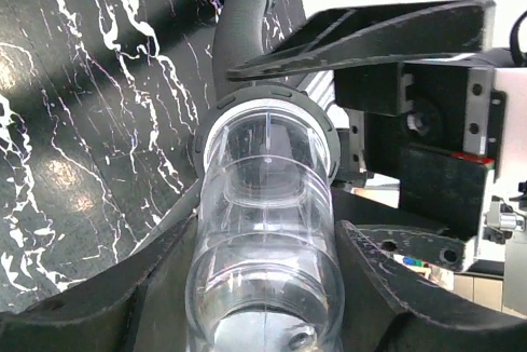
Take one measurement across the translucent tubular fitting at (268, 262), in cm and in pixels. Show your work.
Actual size ≈ 4.1 cm
Edges: (192, 261), (337, 263)
Size in pixels = √((337 − 192)² + (263 − 261)²) = 145 px
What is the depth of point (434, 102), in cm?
22.9
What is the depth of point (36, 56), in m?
0.316
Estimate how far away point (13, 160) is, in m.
0.302
